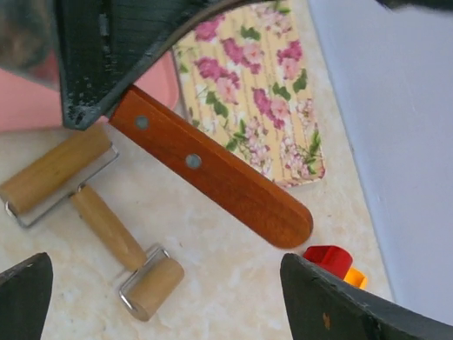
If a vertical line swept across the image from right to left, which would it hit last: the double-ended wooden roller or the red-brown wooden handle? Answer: the double-ended wooden roller
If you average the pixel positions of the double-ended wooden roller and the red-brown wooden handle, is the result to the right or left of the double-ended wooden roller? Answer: right
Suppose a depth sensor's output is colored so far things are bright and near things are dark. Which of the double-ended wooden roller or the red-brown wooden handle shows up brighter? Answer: the double-ended wooden roller
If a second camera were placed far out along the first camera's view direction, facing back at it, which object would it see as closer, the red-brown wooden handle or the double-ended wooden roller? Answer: the double-ended wooden roller
